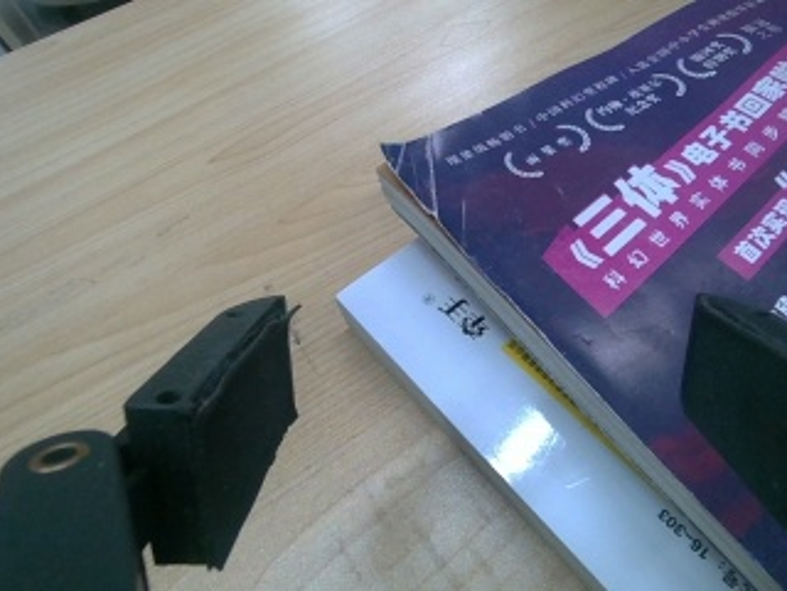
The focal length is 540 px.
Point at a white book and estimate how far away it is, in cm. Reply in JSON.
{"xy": [488, 407], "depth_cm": 13.8}
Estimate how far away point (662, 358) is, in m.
0.123
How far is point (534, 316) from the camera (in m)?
0.130
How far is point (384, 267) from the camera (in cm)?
16.8
